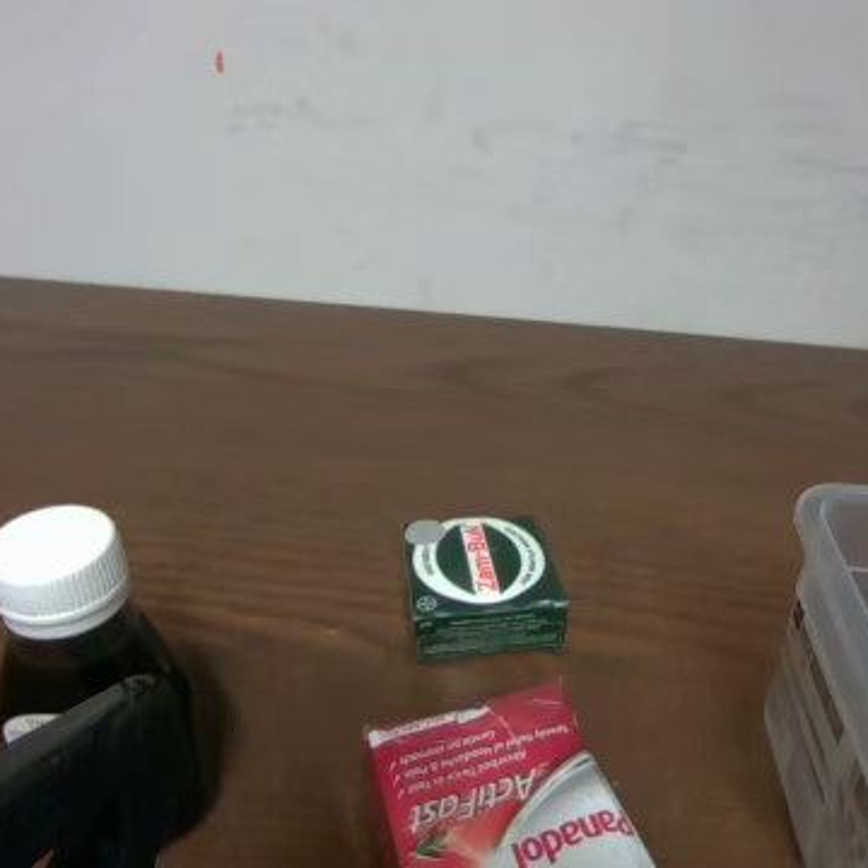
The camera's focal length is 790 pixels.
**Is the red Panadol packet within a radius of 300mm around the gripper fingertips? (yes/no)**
Yes

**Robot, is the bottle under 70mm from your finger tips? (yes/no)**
No

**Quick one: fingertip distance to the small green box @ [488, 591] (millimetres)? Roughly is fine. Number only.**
227

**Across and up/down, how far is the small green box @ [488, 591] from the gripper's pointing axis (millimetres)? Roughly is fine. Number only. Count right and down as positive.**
[-20, 126]

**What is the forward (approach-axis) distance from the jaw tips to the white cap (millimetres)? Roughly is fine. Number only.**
87

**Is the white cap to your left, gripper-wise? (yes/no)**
Yes

